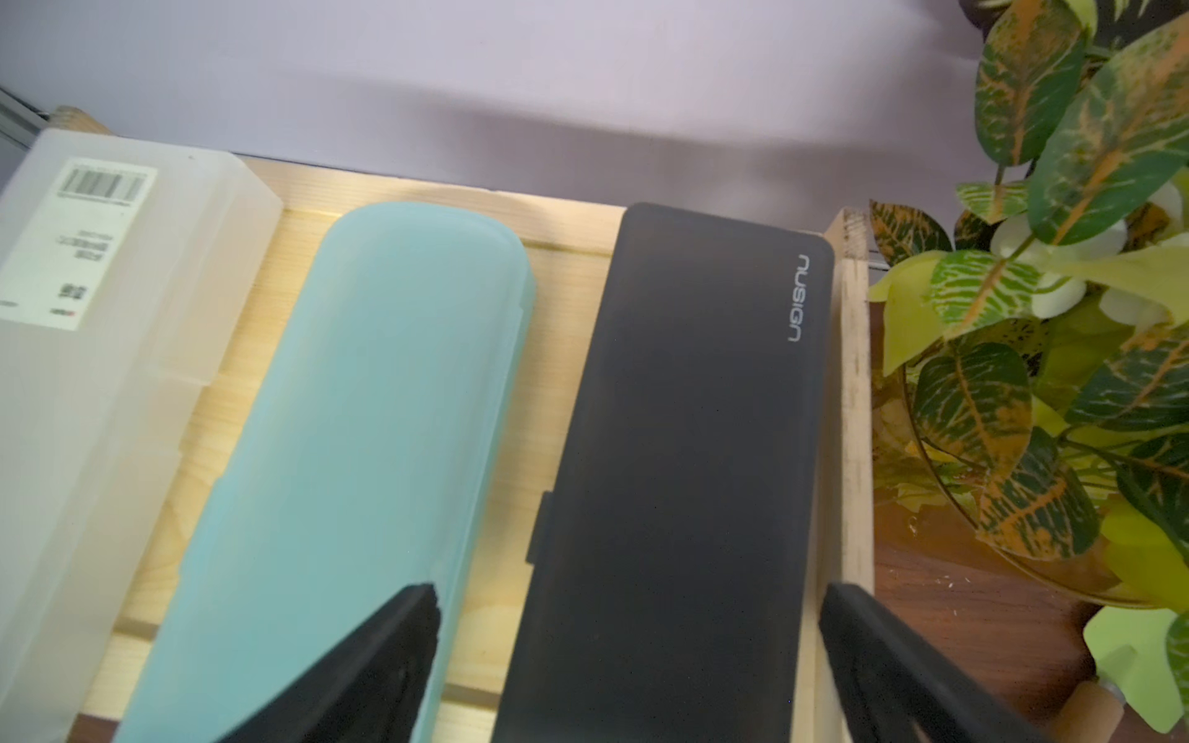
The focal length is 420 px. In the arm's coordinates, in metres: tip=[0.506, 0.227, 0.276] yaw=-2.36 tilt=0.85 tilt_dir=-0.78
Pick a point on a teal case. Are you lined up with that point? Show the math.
Teal case: at (344, 506)
Where the gripper would land, going straight down: (612, 596)
Error right in the image ≈ -0.084 m
Error up in the image ≈ 0.022 m
Image right, in the arm's axes = (cos(yaw), sin(yaw)) = (cos(-2.36), sin(-2.36)) = (-0.710, -0.704)
Image up, in the arm's axes = (-sin(yaw), cos(yaw)) = (0.704, -0.710)
Move = error right × image right + error up × image up = -0.084 × (-0.710, -0.704) + 0.022 × (0.704, -0.710) = (0.075, 0.044) m
New position = tip + move = (0.506, 0.227) + (0.075, 0.044) = (0.581, 0.271) m
Distance to move = √(0.075² + 0.044²) = 0.087 m
Lined up (within 0.02 m)? 0.087 ≥ 0.02, so no
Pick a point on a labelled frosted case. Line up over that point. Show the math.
Labelled frosted case: at (138, 228)
Where the gripper would land, going straight down: (612, 596)
Error right in the image ≈ -0.167 m
Error up in the image ≈ 0.108 m
Image right, in the arm's axes = (cos(yaw), sin(yaw)) = (cos(-2.36), sin(-2.36)) = (-0.710, -0.704)
Image up, in the arm's axes = (-sin(yaw), cos(yaw)) = (0.704, -0.710)
Move = error right × image right + error up × image up = -0.167 × (-0.710, -0.704) + 0.108 × (0.704, -0.710) = (0.195, 0.041) m
New position = tip + move = (0.506, 0.227) + (0.195, 0.041) = (0.701, 0.268) m
Distance to move = √(0.195² + 0.041²) = 0.199 m
Lined up before the move (within 0.02 m)? 0.199 ≥ 0.02, so no
